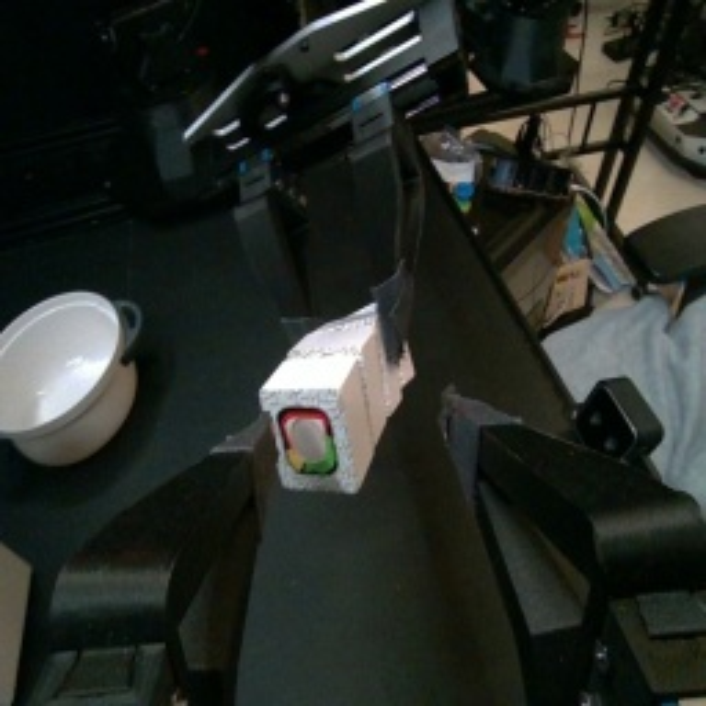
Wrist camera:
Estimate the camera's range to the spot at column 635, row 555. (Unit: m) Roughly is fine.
roughly 0.07 meters
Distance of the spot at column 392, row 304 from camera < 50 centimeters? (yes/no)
yes
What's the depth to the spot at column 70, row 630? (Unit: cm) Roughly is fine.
roughly 7 centimeters
